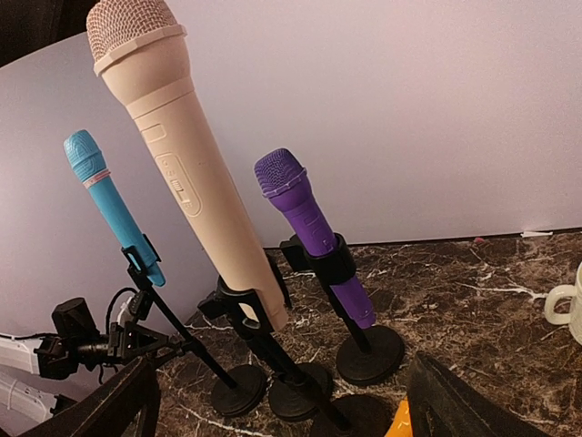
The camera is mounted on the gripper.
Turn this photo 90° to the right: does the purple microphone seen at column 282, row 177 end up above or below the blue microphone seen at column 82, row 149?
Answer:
below
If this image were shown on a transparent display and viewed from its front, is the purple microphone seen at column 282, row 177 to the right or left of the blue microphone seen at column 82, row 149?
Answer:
right
